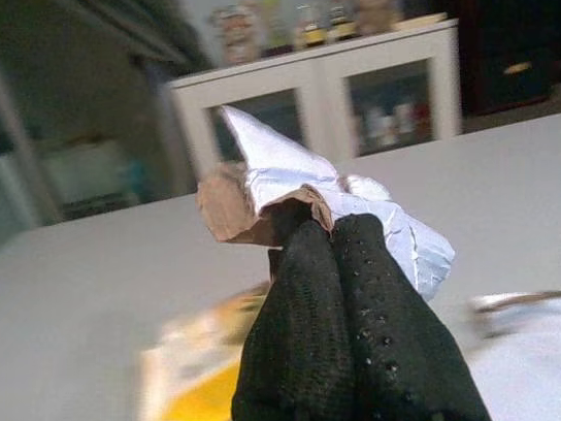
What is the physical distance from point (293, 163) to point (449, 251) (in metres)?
0.060

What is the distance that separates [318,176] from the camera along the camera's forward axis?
146 millimetres

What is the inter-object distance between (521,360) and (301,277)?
0.773 feet

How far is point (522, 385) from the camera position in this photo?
0.230 metres

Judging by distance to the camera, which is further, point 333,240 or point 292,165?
point 292,165

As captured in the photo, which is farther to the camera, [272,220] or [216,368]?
[216,368]

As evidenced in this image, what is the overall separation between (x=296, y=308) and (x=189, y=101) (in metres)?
1.043

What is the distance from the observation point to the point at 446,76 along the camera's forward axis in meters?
1.088

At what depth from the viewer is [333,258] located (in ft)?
0.259

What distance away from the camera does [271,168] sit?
13.8 cm

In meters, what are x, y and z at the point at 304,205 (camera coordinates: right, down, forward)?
(0.006, -0.001, 0.106)

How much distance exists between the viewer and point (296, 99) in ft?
3.524

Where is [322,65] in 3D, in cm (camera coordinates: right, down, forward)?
(10.5, -36.5, 104.9)

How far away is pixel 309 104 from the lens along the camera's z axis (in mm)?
1080

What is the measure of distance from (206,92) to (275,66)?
18.2cm

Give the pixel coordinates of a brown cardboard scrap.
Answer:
(309, 183)

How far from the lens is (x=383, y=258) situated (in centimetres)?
7.6

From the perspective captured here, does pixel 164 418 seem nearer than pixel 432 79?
Yes
